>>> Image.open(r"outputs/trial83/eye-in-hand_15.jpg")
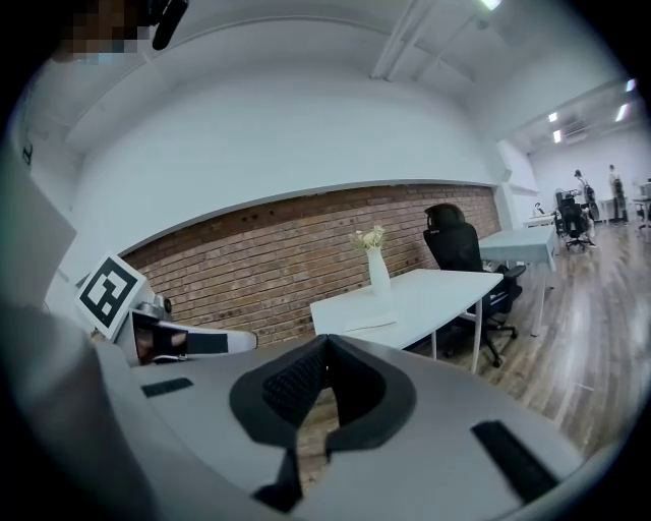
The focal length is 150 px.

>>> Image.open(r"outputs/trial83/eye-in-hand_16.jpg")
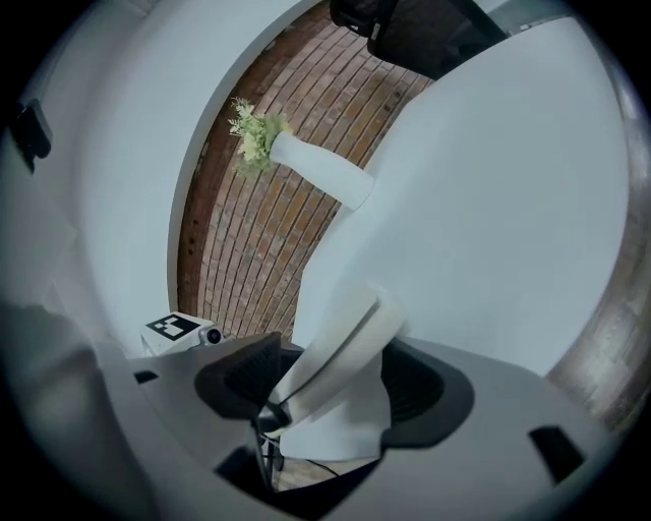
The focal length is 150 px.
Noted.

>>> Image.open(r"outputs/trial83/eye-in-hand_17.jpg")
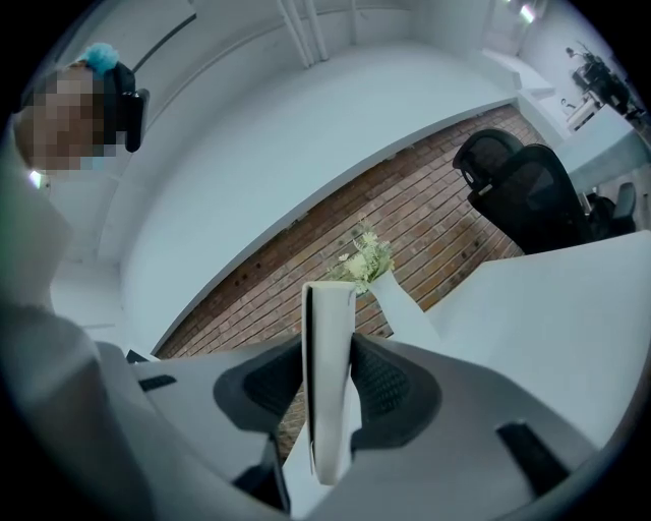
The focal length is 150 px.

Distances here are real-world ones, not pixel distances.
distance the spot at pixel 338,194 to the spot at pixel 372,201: 18.4 cm
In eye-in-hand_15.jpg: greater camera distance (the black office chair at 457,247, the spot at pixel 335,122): the spot at pixel 335,122
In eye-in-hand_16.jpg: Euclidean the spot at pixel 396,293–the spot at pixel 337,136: 70.2 cm
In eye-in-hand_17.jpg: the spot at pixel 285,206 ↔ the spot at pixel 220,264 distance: 48.3 cm
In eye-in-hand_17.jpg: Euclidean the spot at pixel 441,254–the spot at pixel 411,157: 57.4 cm
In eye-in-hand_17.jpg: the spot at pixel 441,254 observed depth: 64.7 cm
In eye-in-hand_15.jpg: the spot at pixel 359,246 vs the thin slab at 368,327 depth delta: 32.5 cm
